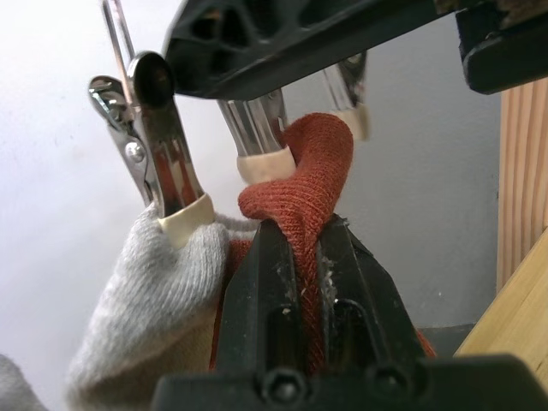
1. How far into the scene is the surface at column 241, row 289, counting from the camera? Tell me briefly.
Estimated at 2.7 inches.
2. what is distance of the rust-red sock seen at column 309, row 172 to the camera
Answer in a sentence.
It's 3.4 inches away.
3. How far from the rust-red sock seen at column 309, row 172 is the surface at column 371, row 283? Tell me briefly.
Straight line: 1.3 inches.
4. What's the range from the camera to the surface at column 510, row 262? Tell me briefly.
Roughly 14.3 inches from the viewpoint.
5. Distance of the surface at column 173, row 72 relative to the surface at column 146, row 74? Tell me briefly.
Looks like 0.2 inches.
